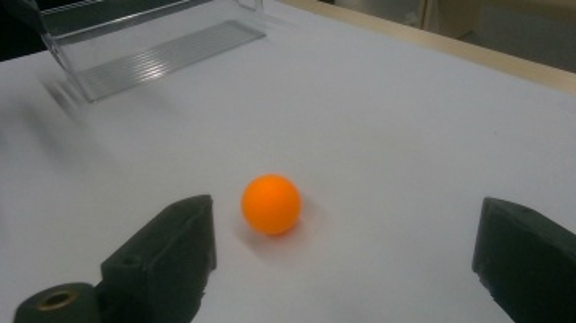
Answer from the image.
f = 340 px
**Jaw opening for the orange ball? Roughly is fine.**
Roughly 4 cm

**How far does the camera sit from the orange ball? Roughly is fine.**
Roughly 22 cm

